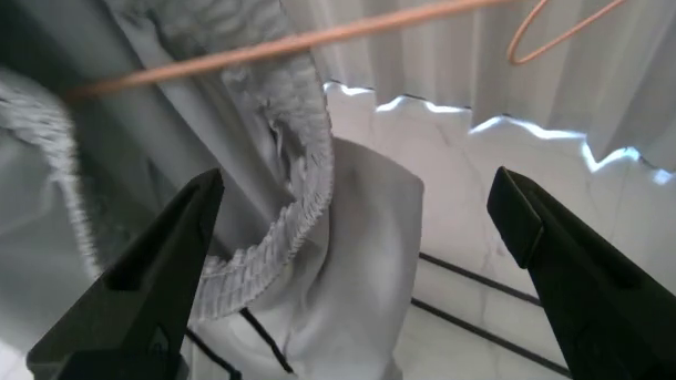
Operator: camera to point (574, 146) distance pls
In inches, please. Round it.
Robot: roughly 49 inches
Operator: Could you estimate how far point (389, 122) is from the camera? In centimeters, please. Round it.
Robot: roughly 151 centimeters
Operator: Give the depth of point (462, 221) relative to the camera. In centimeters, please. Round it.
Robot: roughly 118 centimeters
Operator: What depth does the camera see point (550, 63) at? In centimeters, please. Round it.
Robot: roughly 111 centimeters
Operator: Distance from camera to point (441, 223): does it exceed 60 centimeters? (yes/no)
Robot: yes
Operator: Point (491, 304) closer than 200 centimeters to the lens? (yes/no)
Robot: yes
